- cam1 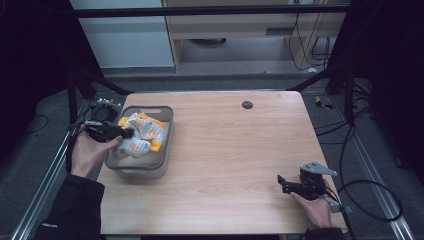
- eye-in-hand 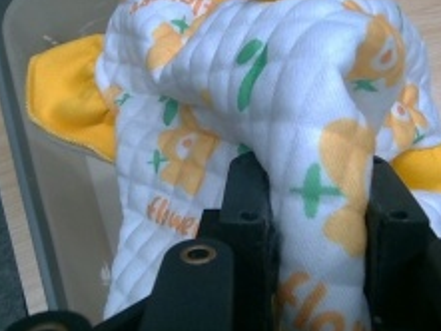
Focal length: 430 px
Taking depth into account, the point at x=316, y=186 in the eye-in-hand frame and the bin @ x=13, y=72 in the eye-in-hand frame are 232mm apart.
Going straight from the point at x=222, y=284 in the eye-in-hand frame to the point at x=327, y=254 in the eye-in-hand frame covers 24mm.
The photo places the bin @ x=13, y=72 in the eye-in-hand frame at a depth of 260mm.
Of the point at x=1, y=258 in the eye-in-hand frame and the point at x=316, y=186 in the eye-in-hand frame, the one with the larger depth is the point at x=1, y=258 in the eye-in-hand frame.
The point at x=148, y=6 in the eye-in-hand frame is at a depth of 156mm.
